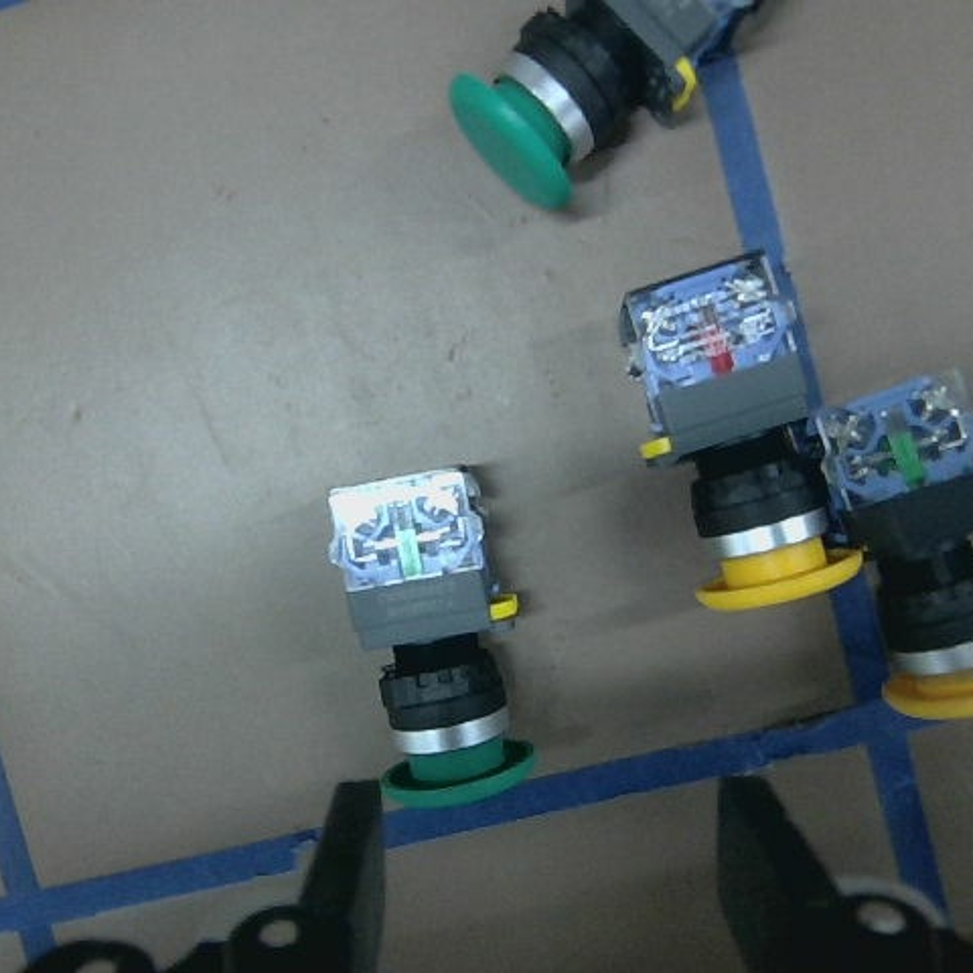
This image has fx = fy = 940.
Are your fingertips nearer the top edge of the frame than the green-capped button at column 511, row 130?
No.

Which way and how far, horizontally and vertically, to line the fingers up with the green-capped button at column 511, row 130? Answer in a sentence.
Move 0.2 in left and 5.1 in up to align with the green-capped button at column 511, row 130.

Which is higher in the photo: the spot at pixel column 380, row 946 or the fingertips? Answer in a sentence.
In the photo, the fingertips appear higher than the spot at pixel column 380, row 946.

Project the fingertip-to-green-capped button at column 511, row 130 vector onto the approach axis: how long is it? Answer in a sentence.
The green-capped button at column 511, row 130 is 2.3 in ahead.

